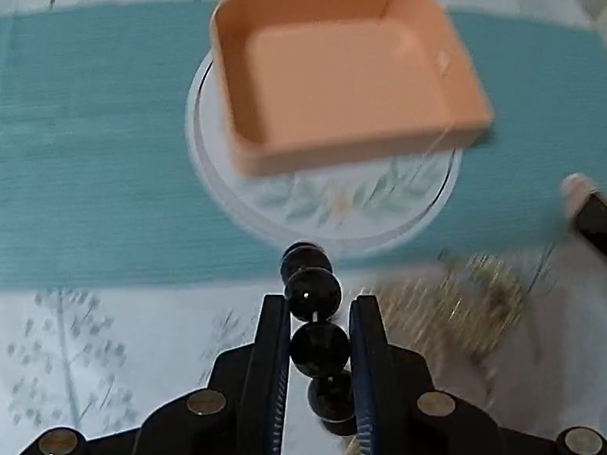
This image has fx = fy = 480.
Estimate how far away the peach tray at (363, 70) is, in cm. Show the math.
True size ≈ 17.9 cm
Edge pixels: (222, 88), (466, 53)
Size in pixels = √((466 - 222)² + (88 - 53)²) = 246 px
Distance from the camera = focal length × true size / size in pixels = 480 × 17.9 / 246 = 34.9 cm
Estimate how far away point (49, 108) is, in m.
0.309
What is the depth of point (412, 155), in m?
0.344
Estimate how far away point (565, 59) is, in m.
0.423
